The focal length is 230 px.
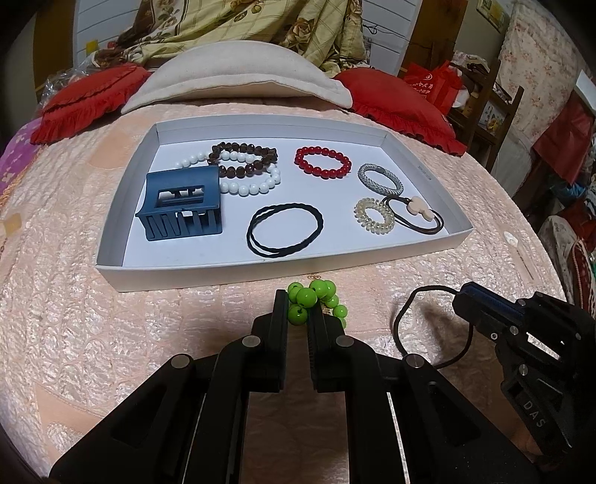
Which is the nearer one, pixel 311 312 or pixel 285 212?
pixel 311 312

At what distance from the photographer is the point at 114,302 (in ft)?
0.392

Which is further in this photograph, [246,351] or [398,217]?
[398,217]

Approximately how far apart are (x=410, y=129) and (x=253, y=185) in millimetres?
417

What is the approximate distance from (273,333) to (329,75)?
107.5cm

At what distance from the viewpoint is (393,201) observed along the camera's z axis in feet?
0.786

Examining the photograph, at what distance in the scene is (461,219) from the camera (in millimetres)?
213

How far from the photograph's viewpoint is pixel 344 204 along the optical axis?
0.218m

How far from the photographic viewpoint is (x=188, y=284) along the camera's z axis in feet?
0.446

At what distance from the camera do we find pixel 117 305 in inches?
4.68

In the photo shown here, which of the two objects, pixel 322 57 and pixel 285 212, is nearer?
pixel 285 212

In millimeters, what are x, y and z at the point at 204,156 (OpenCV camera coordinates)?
(-98, -95, 222)

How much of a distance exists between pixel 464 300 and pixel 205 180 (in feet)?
0.668

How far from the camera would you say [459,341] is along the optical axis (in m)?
0.146

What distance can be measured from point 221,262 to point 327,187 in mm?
135

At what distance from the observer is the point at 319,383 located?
0.067 m

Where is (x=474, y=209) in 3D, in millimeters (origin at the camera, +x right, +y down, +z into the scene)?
(295, -58, 291)
